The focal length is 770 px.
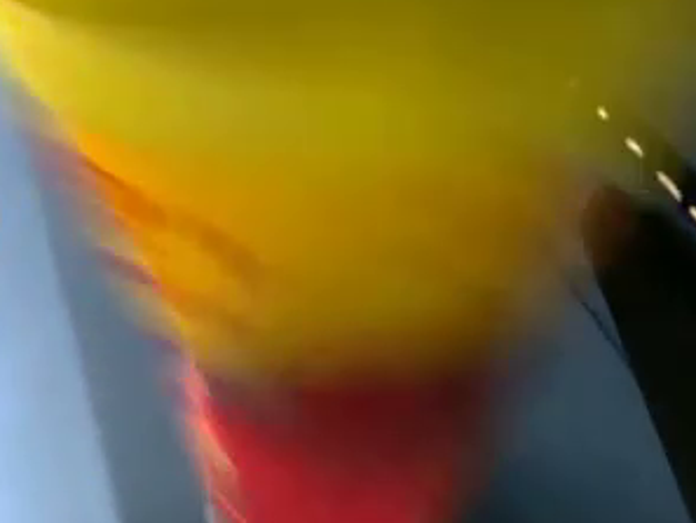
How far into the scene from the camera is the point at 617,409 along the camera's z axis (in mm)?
260

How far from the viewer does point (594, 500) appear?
24.4 cm

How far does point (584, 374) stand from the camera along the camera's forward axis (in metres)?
0.266

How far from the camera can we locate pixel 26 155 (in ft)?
1.029

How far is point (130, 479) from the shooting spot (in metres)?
0.239

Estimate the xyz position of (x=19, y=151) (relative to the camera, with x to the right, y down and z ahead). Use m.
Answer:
(-0.143, -0.048, 0.315)

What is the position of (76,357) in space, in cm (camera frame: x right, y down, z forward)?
(-9.7, 3.5, 26.4)

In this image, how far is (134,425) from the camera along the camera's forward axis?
0.250 metres

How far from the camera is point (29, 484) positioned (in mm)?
237

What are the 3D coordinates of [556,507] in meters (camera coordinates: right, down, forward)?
(0.060, 0.073, 0.243)

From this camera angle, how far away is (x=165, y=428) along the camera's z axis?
0.251 meters

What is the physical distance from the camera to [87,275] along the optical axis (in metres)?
0.283
